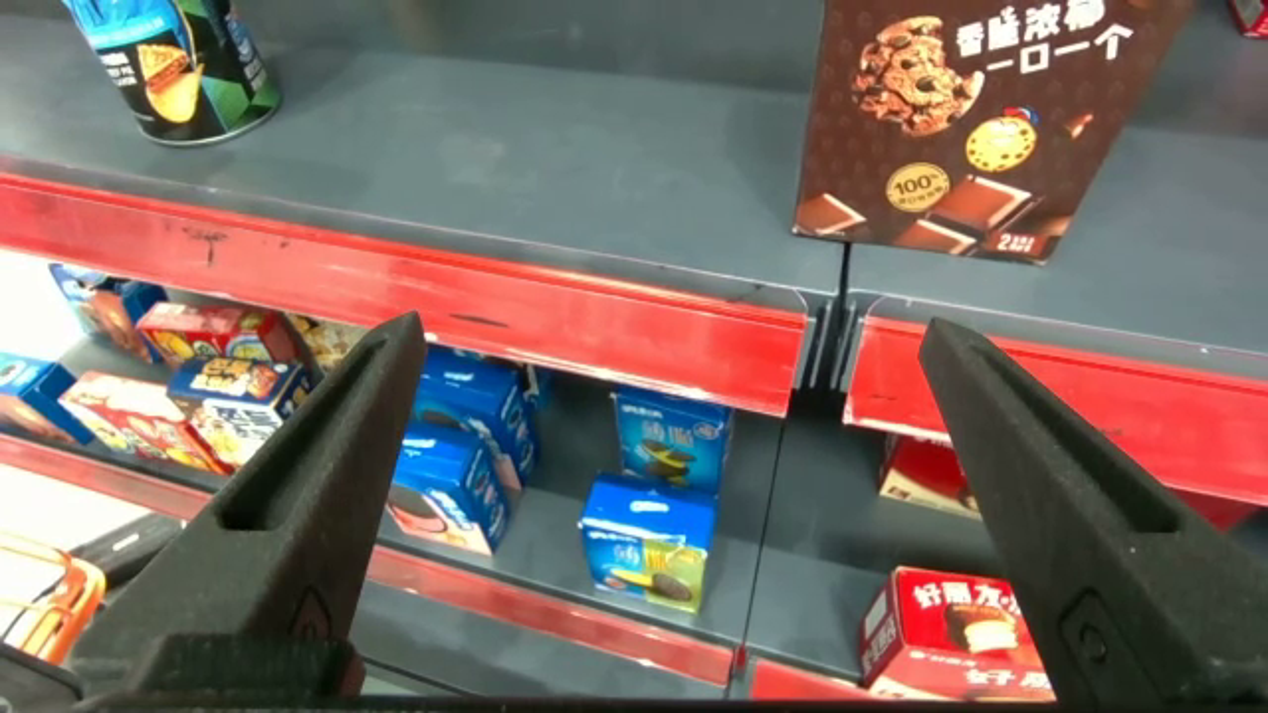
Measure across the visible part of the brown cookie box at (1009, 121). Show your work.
Physical span ≈ 9.0 cm
Edges: (811, 101), (1118, 132)
Span in pixels = √((1118 − 811)² + (132 − 101)²) = 309 px
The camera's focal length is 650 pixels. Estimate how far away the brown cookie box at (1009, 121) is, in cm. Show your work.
Distance from the camera = focal length × physical span ÷ span in pixels = 650 × 9.0 ÷ 309 = 18.9 cm
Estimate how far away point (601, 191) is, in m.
0.277
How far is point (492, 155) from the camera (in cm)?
29.9
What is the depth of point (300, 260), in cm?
28.3
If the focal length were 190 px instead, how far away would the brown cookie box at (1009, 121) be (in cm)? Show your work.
Distance from the camera = focal length × physical span ÷ span in pixels = 190 × 9.0 ÷ 309 = 5.5 cm
